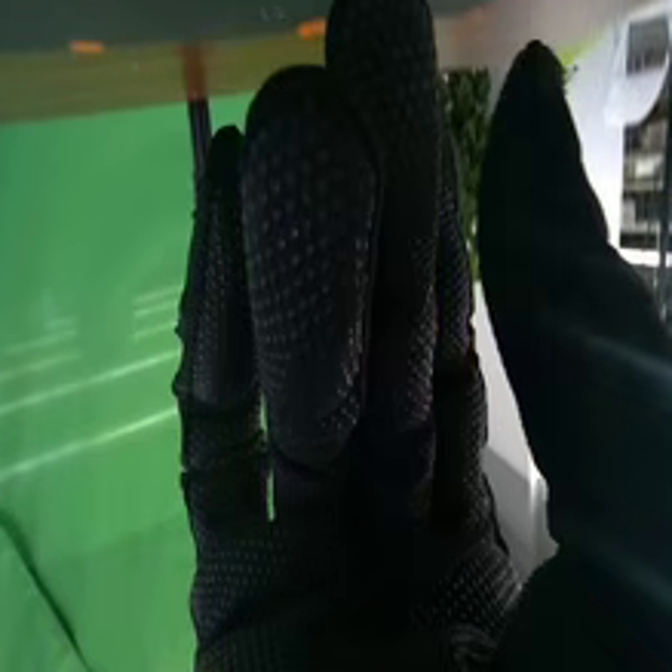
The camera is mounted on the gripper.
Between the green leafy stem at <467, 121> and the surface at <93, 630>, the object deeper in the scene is the green leafy stem at <467, 121>.
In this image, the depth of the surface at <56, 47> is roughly 0.217 m.
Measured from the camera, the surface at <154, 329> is 1.162 m away.
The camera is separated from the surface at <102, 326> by 1.108 m.
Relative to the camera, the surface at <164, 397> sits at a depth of 1.209 m.
